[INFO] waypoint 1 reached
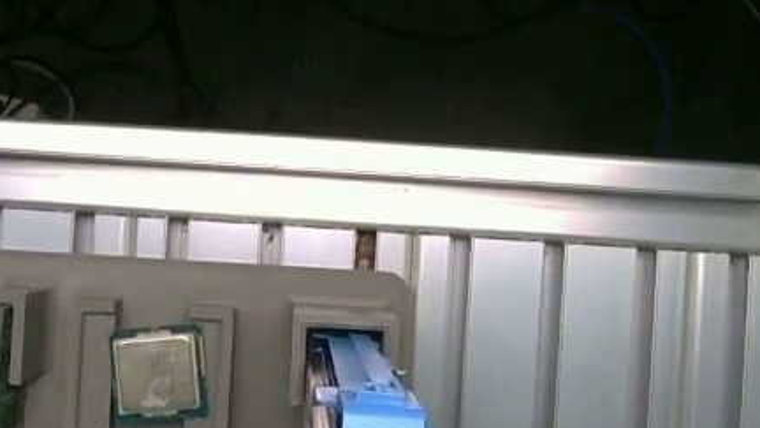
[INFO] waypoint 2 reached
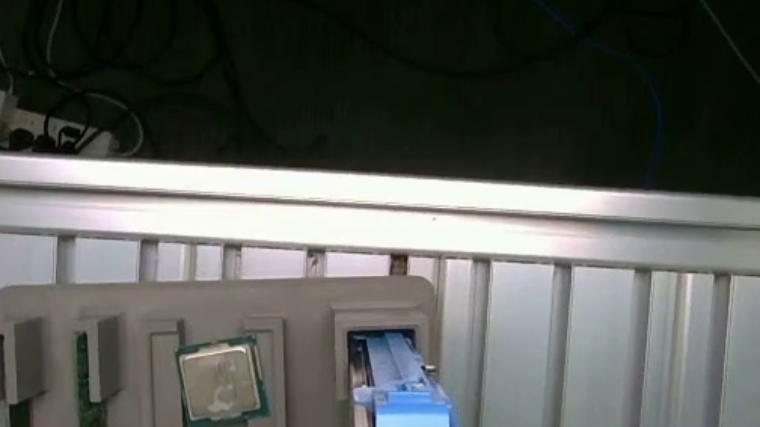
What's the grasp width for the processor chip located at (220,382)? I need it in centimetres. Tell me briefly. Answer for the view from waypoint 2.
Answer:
Somewhere near 3.6 centimetres.
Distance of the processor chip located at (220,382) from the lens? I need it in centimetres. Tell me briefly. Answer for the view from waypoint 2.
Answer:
I'd estimate 26.6 centimetres.
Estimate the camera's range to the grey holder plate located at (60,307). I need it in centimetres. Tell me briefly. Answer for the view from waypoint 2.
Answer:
27.2 centimetres or so.
